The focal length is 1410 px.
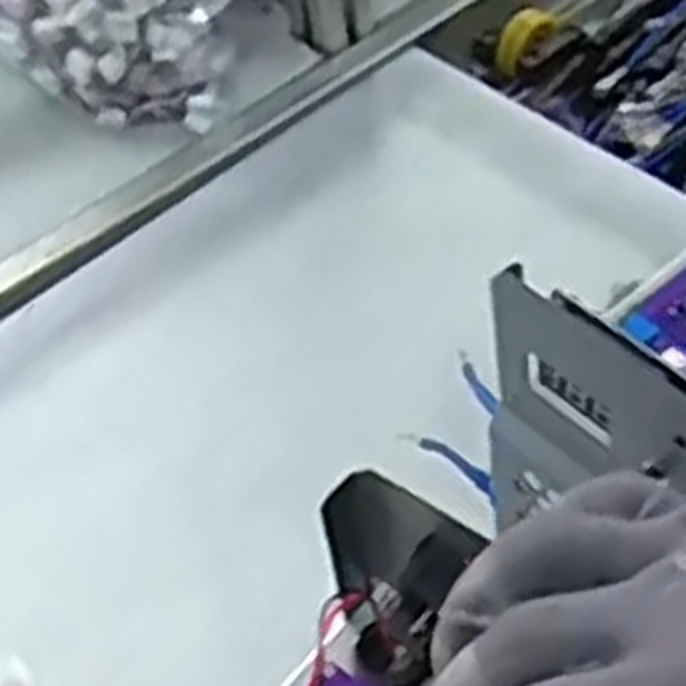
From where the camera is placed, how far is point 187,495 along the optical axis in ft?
2.240

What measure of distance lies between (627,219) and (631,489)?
40.0 centimetres

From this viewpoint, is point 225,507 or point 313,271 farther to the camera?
point 313,271

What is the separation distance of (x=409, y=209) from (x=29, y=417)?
0.230m

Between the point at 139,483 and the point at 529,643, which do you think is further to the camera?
the point at 139,483

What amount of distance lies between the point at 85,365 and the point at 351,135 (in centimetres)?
20.5

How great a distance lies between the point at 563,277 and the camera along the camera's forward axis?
2.346ft

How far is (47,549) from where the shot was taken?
667 mm

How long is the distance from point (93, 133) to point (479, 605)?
525 millimetres

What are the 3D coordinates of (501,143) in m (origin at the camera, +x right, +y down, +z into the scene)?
(0.088, -0.111, 0.778)

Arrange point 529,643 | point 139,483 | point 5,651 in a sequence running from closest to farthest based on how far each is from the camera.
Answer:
point 529,643 < point 5,651 < point 139,483

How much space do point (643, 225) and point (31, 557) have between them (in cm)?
34.8

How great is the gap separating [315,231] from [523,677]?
489 millimetres

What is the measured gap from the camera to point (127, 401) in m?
0.729

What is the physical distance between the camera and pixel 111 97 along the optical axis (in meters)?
0.812

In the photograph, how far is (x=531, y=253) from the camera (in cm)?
72.6

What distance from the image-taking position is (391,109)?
0.822 meters

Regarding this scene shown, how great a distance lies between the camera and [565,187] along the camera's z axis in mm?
751

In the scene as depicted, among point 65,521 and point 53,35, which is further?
point 53,35

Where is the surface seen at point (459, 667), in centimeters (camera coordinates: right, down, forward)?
(2.8, 7.7, 33.2)

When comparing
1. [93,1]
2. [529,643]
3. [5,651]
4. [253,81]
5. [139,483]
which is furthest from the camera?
[253,81]

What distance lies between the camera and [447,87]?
2.706 feet

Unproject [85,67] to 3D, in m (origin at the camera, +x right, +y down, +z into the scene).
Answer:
(-0.142, -0.152, 0.785)
